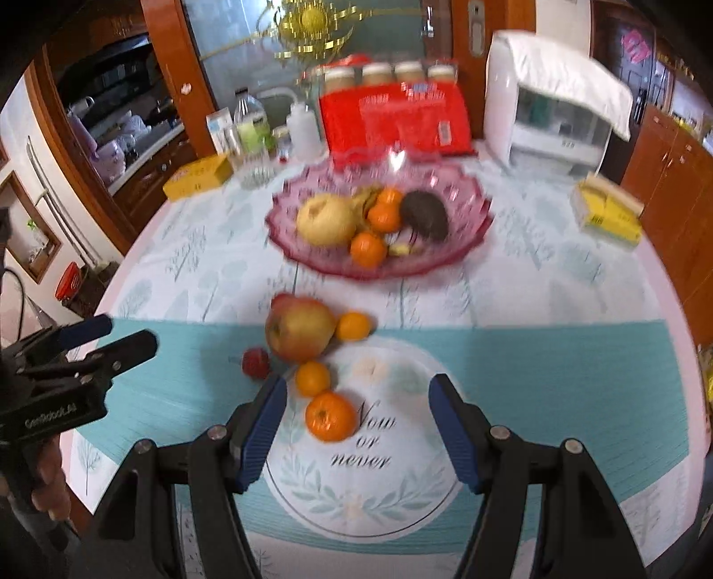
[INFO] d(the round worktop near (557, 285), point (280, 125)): 26 in
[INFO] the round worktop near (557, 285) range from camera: 11 in
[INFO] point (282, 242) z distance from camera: 11 in
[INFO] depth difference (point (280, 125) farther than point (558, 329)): 11 in
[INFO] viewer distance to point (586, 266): 12 in
